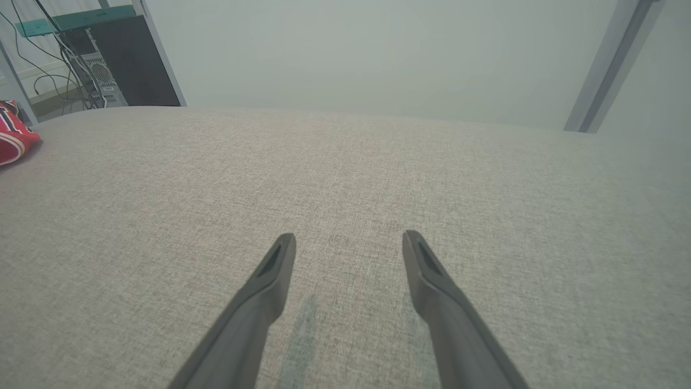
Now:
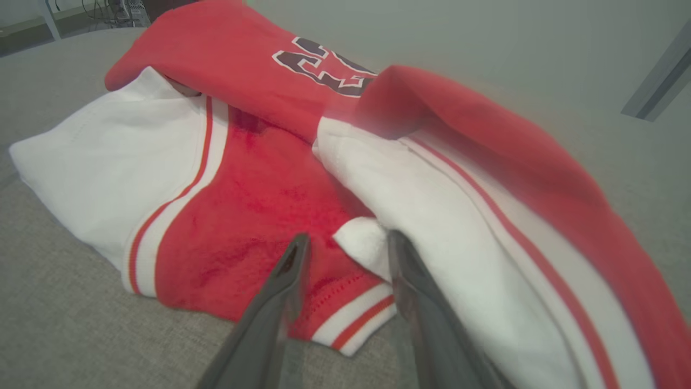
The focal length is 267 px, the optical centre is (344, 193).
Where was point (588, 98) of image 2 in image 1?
[535, 115]
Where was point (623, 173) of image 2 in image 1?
[544, 196]
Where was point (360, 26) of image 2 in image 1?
[314, 80]
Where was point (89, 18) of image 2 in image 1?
[67, 98]
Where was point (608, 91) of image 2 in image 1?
[551, 106]
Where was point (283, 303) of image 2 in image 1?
on the gripper
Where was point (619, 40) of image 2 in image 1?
[549, 60]
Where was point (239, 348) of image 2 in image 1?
on the gripper
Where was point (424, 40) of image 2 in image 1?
[374, 85]
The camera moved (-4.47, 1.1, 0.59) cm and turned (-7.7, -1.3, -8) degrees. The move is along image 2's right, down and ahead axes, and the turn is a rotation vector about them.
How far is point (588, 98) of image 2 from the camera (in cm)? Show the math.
Match in image 1: (535, 115)
Lens distortion: too large to triangulate
Depth ≈ 47.1 cm
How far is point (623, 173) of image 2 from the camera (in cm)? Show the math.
Match in image 1: (544, 196)
Lens distortion: too large to triangulate
Depth ≈ 16.8 cm
